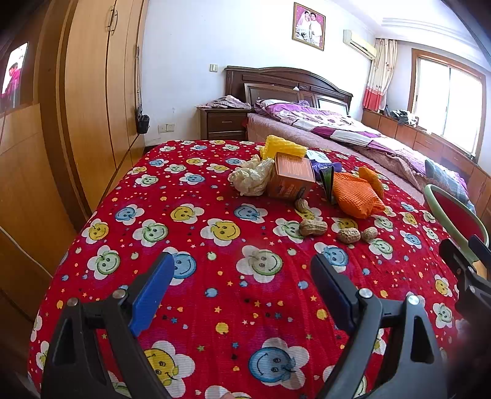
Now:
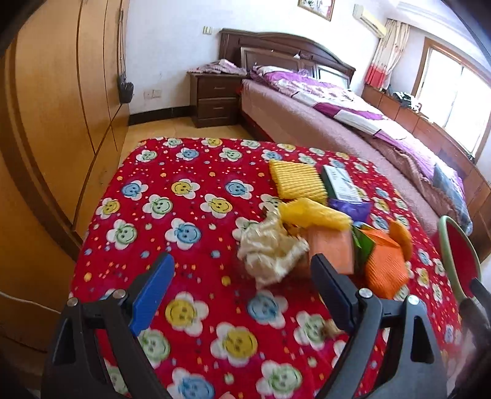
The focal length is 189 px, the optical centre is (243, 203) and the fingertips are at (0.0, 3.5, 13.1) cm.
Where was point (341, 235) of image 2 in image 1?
[301, 160]
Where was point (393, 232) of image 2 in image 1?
[362, 174]
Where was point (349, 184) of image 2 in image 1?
[322, 157]
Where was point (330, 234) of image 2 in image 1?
[292, 158]
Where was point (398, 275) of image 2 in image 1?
[366, 195]
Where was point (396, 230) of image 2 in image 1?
[363, 173]
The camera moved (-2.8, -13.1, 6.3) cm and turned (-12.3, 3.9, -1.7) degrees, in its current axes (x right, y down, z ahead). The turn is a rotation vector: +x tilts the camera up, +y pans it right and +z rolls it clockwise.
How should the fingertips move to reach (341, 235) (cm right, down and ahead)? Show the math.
Match in image 1: (301, 160)
Lens distortion: large, but it has little effect on this depth
Corrected for the turn = (301, 160) rotated by (12.3, -3.9, 1.7) degrees = (293, 117)
Shift in y = 117 - 235 = -118 px
Pixels from centre = 117 - 203 = -86 px
Depth = (focal length × move down - pixels from centre × move ahead) / shift = (189 × (-13.1) - (-86) × 6.3) / (-118) = (-2475.9 - (-541.8)) / (-118) = -1934.1 / (-118) = 16.4 cm
Right of the camera ≈ 9.5 cm
Down from the camera ≈ 3.2 cm
Offset = (right, down, depth) - fingertips = (9.5, 3.2, 16.4) - (0.0, 3.5, 13.1) = (9.5, -0.3, 3.3) cm
Between the fingers? no
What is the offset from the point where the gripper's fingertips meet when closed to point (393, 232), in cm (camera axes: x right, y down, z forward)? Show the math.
Match in image 1: (362, 174)
Lens distortion: too large to triangulate
Depth ≈ 18.6 cm
Right of the camera ≈ 19.6 cm
Down from the camera ≈ 3.9 cm
Offset = (right, down, depth) - fingertips = (19.6, 3.9, 18.6) - (0.0, 3.5, 13.1) = (19.6, 0.4, 5.5) cm
Between the fingers? no
